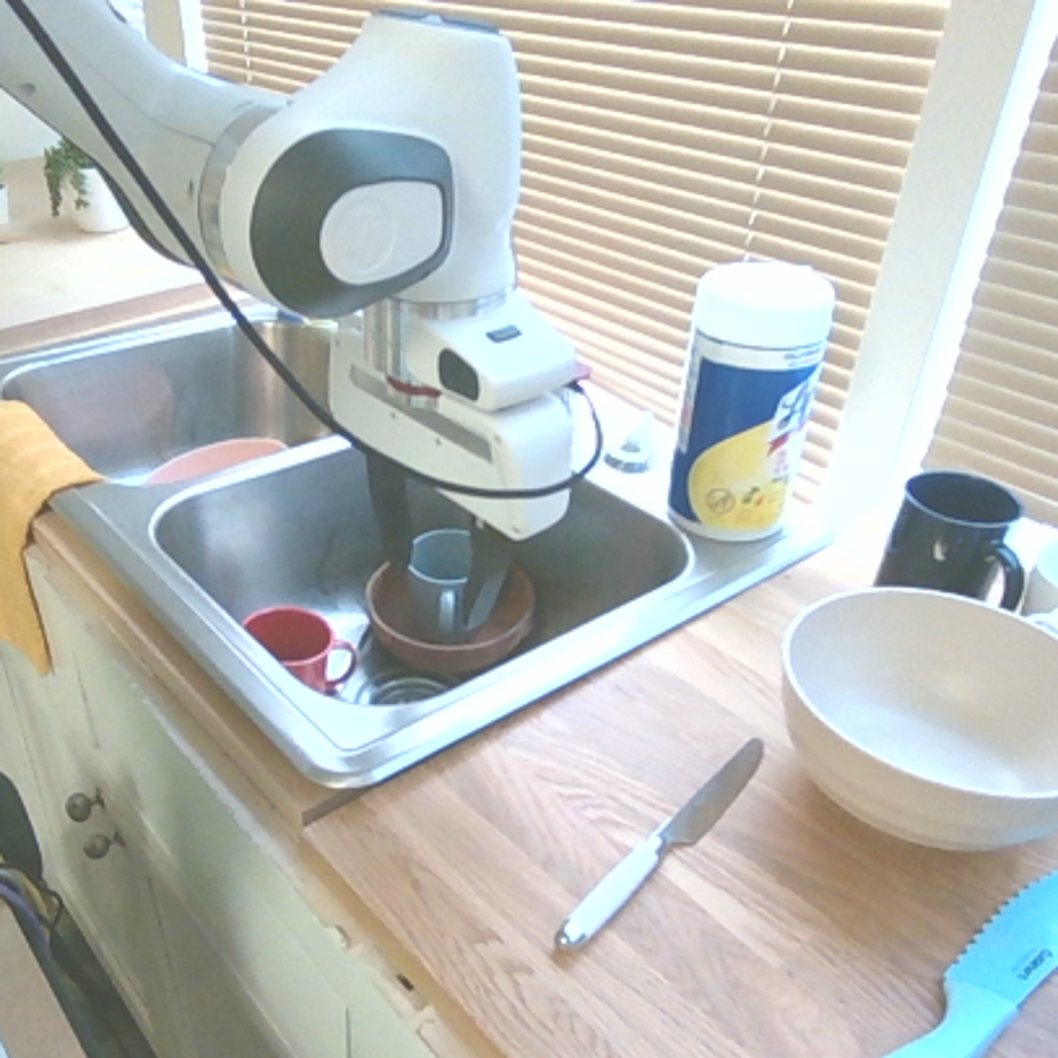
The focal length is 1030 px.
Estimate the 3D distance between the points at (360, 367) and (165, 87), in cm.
20.2
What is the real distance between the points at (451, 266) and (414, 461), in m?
0.139
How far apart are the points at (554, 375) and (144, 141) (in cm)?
23.8
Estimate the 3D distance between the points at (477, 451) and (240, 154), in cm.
20.2
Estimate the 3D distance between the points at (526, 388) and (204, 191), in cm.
18.5
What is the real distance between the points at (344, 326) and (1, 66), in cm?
25.1
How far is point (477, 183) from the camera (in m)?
0.510
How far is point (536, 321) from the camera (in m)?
0.565
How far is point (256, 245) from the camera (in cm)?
46.3
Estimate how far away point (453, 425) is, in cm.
59.7
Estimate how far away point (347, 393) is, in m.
0.679
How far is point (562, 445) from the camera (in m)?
0.562
